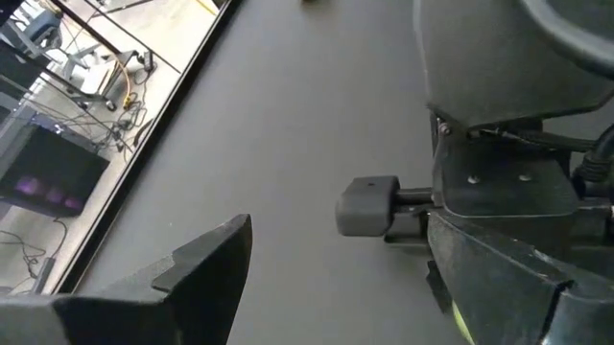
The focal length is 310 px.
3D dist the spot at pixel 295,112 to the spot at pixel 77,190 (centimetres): 233.5
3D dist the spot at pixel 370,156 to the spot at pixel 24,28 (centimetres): 378.9
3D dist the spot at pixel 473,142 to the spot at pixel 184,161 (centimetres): 42.1
